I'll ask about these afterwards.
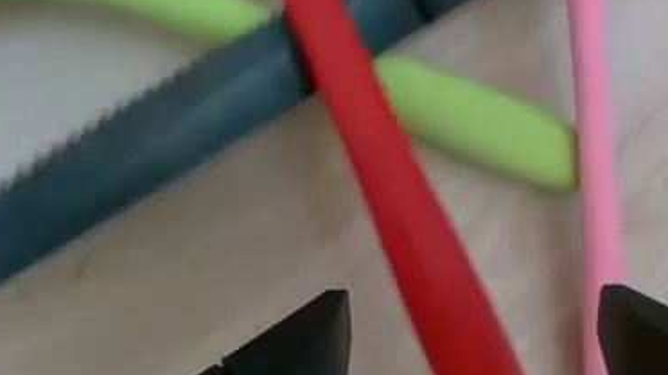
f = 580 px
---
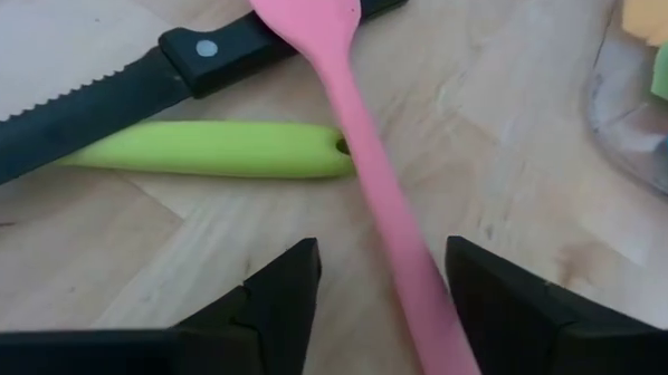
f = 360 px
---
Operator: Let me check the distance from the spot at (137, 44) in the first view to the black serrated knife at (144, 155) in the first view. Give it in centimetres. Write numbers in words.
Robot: Three centimetres.
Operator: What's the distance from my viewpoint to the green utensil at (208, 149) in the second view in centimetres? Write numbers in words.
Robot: Eight centimetres.
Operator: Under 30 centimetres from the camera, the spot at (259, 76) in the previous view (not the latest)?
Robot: Yep.
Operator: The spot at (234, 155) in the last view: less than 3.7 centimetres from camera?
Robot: Nope.
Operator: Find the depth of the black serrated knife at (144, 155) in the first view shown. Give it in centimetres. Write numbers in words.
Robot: Eleven centimetres.
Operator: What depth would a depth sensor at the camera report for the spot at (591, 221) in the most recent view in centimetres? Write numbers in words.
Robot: Nine centimetres.
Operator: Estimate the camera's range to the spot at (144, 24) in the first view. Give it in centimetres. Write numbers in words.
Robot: Twelve centimetres.
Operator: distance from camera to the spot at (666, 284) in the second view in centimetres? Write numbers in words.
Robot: Nine centimetres.
